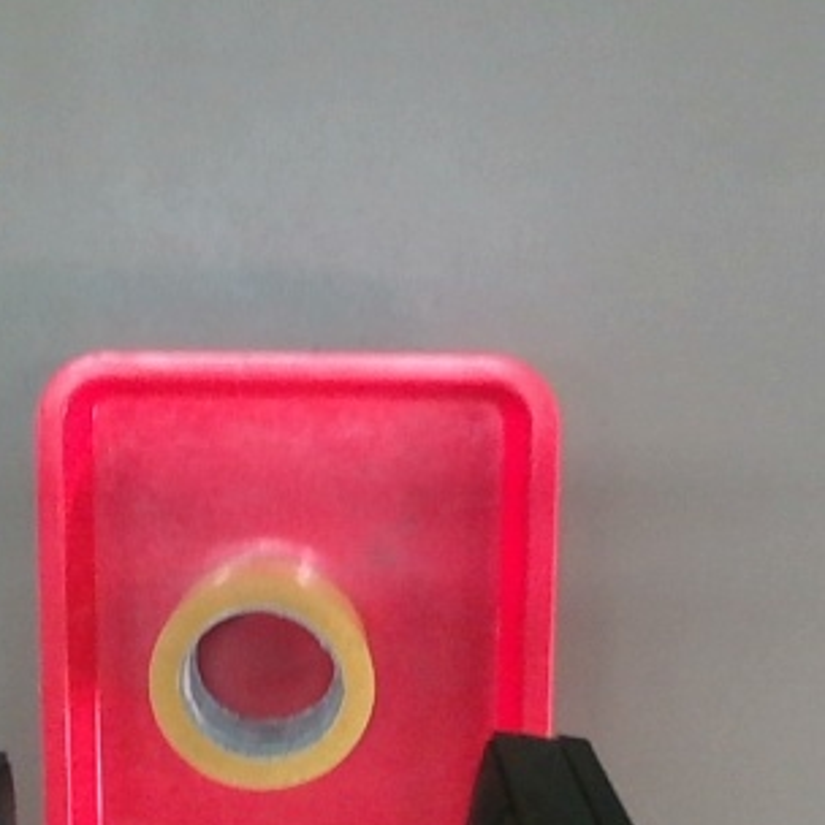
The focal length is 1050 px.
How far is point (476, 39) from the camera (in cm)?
54.6
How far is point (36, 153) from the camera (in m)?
0.552
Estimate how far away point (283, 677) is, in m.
0.575
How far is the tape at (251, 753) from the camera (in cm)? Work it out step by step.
True size ~ 11.7 cm
Edges: (261, 557), (261, 788)
Size in the image = 788 - 557 = 231 px
Distance from the camera = focal length * true size / size in the image = 1050 * 11.7 / 231 = 53.2 cm
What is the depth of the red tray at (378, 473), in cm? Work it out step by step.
True size ~ 26.4 cm
Edges: (44, 661), (549, 668)
Size in the image = sqrt((549 - 44)**2 + (668 - 661)**2) = 505 px
Distance from the camera = focal length * true size / size in the image = 1050 * 26.4 / 505 = 54.9 cm
